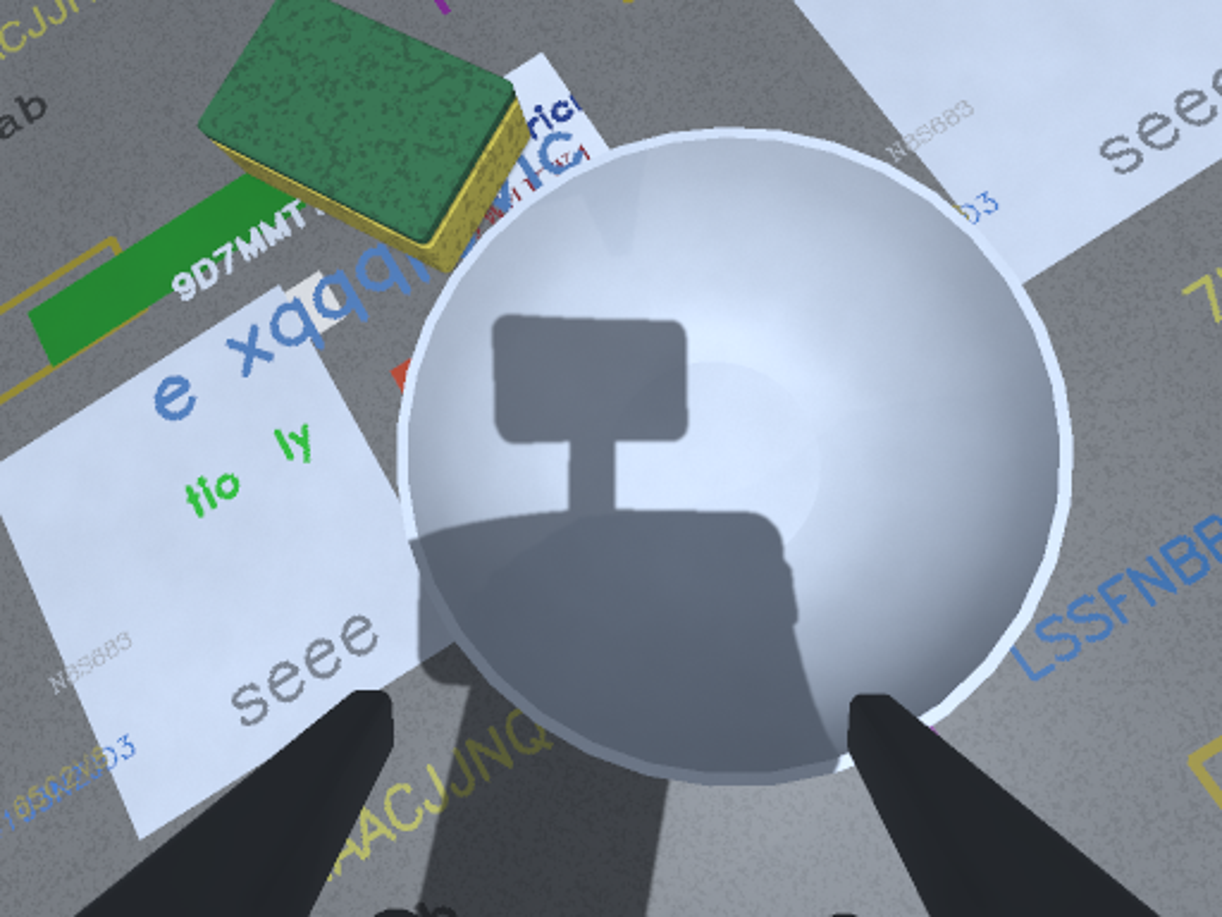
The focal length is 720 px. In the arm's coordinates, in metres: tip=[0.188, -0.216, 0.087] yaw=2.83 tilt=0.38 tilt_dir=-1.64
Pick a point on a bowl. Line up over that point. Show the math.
Bowl: at (733, 454)
Spot straight below the gripper: (652, 652)
Error right in the image ≈ 0.027 m
Error up in the image ≈ 0.061 m
Image right, in the arm's axes = (cos(yaw), sin(yaw)) = (cos(2.83), sin(2.83)) = (-0.952, 0.307)
Image up, in the arm's axes = (-sin(yaw), cos(yaw)) = (-0.307, -0.952)
Move = error right * image right + error up * image up = 0.027 * (-0.952, 0.307) + 0.061 * (-0.307, -0.952) = (-0.044, -0.050) m
Target = tip + move = (0.188, -0.216) + (-0.044, -0.050) = (0.144, -0.266) m
Distance to move = sqrt((-0.044)^2 + (-0.050)^2) = 0.067 m
Lined up to begin with (within 0.02 m)? 0.067 >= 0.02, so no
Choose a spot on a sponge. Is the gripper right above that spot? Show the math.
Sponge: at (368, 127)
Spot straight below the gripper: (652, 652)
Error right in the image ≈ -0.093 m
Error up in the image ≈ 0.171 m
Image right, in the arm's axes = (cos(yaw), sin(yaw)) = (cos(2.83), sin(2.83)) = (-0.952, 0.307)
Image up, in the arm's axes = (-sin(yaw), cos(yaw)) = (-0.307, -0.952)
Move = error right * image right + error up * image up = -0.093 * (-0.952, 0.307) + 0.171 * (-0.307, -0.952) = (0.036, -0.191) m
Target = tip + move = (0.188, -0.216) + (0.036, -0.191) = (0.224, -0.407) m
Distance to move = sqrt(0.036^2 + (-0.191)^2) = 0.194 m
Lined up (within 0.02 m)? 0.194 >= 0.02, so no
